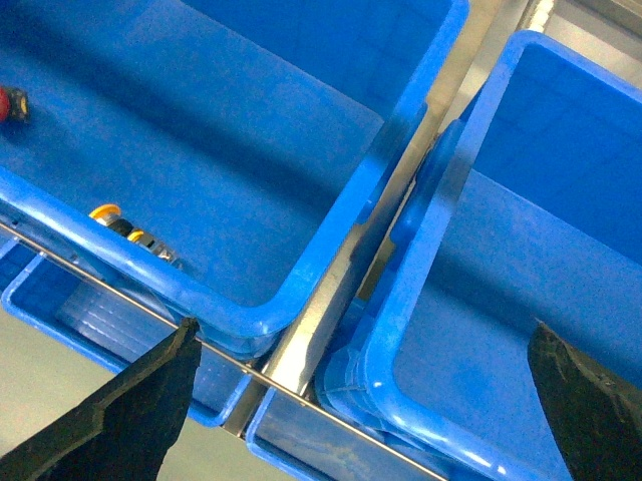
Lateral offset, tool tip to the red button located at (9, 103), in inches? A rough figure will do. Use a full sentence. Relative to the jaws, the side-to-side position of the red button located at (9, 103) is 12 in to the left.
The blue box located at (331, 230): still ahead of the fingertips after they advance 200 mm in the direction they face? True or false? false
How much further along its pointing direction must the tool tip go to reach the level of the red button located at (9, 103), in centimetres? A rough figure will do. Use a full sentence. The along-axis distance from the fingertips to the red button located at (9, 103) works out to 30 cm.
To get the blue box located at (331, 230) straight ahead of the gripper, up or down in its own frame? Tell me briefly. Shift down.
